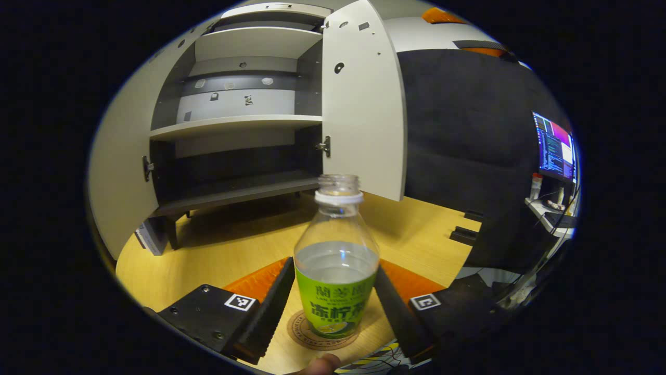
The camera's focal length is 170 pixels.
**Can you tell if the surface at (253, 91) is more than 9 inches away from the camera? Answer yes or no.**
Yes.

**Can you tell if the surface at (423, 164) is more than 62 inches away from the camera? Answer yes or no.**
No.

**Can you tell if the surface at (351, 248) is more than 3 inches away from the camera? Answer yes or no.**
Yes.

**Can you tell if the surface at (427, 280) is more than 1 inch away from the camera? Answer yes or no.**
Yes.

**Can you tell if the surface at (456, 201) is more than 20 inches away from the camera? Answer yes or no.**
Yes.

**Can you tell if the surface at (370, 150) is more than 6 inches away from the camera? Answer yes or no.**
Yes.

